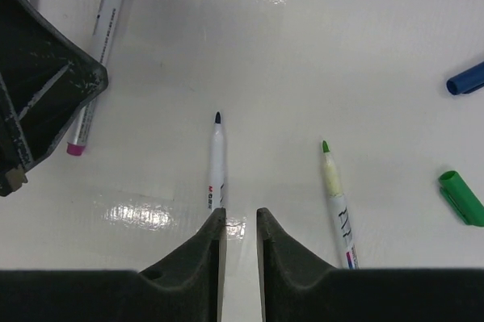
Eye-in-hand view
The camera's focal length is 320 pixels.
Q1. When the green cap at pixel (458, 194) and the purple cap at pixel (75, 150) are slid together sideways, which edge of the purple cap at pixel (75, 150) makes contact, right or left?
A1. Right.

Q2. If a robot asked for the item further right, in the camera's view, chose wrongly, which did it take, the green cap at pixel (458, 194) or the purple cap at pixel (75, 150)?
A2. The purple cap.

